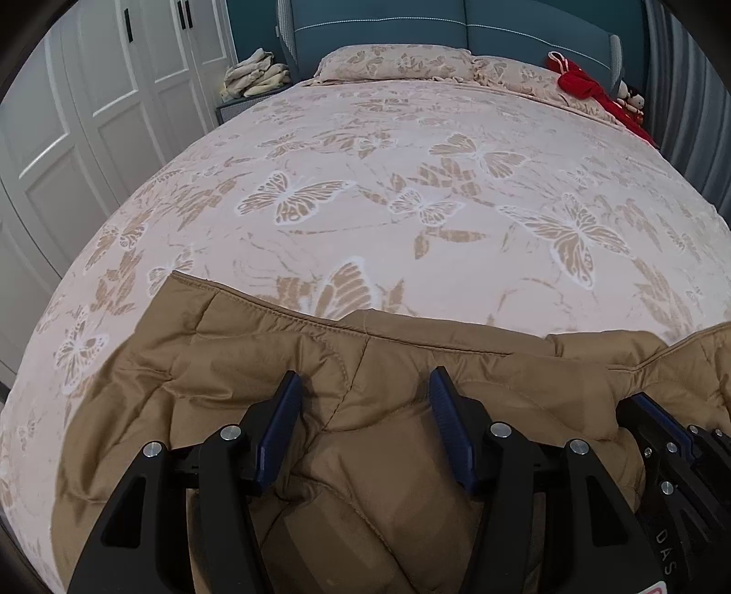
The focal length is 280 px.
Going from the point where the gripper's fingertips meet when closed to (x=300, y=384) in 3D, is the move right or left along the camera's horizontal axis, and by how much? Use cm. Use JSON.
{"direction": "left", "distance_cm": 2.7}

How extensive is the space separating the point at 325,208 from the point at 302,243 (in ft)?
0.186

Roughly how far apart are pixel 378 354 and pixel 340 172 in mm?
271

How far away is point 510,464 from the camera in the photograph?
0.186ft

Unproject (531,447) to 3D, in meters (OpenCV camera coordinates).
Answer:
(0.045, 0.039, 0.062)

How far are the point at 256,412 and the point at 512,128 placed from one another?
2.039ft

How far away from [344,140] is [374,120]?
129 millimetres

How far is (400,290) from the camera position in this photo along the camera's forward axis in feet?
0.651

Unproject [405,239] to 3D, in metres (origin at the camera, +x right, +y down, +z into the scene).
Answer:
(0.032, -0.057, 0.232)

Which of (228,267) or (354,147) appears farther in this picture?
(354,147)

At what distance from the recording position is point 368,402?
0.121m

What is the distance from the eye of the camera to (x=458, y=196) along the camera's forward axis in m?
0.269

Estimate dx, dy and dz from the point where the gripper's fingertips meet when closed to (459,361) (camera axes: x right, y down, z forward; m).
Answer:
(0.046, -0.008, 0.003)

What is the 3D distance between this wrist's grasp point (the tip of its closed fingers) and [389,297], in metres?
0.079

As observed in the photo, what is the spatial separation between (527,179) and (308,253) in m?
0.289

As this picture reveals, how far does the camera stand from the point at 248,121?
0.590 m

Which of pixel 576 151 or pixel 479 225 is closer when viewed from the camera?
pixel 479 225

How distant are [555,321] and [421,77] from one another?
1122mm

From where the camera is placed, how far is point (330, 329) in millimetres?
137

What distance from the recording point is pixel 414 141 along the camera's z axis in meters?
0.374

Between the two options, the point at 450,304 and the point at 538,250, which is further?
the point at 538,250

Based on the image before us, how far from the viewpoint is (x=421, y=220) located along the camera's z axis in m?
0.246

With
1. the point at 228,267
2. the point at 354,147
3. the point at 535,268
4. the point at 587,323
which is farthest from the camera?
the point at 354,147

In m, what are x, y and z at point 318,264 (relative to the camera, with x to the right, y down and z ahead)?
(-0.039, -0.034, 0.221)

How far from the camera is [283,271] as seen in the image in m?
0.219

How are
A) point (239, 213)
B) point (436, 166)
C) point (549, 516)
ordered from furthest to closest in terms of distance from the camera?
1. point (436, 166)
2. point (239, 213)
3. point (549, 516)

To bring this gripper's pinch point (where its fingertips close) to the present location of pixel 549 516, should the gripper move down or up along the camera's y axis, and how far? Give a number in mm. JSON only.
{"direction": "down", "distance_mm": 21}
